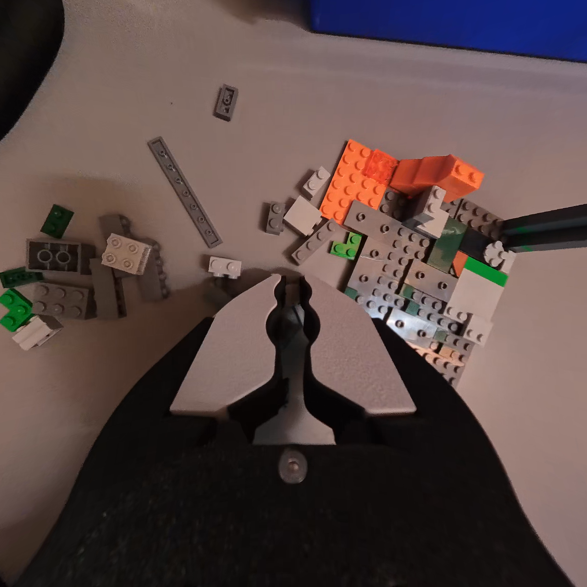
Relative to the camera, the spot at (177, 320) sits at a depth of 140 millimeters.
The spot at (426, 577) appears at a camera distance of 37 millimeters.
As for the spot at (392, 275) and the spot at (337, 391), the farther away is the spot at (392, 275).
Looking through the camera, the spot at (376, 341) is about 85 millimeters away.
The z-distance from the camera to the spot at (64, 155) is 129 millimeters.
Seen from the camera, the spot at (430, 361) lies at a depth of 158 millimeters.
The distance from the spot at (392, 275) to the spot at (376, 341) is 79 millimeters.
